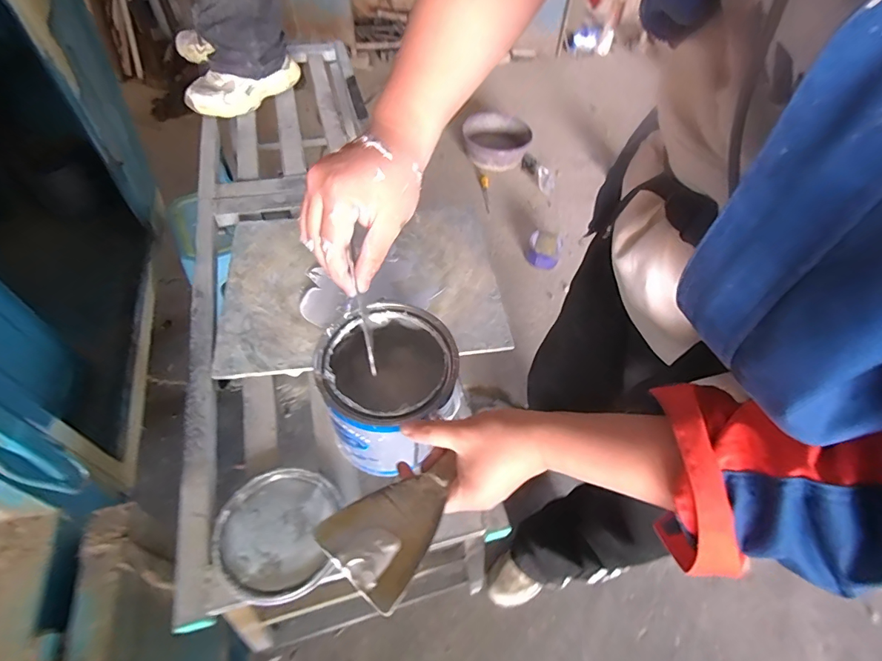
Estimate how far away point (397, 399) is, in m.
0.469
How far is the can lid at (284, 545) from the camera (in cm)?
50.4
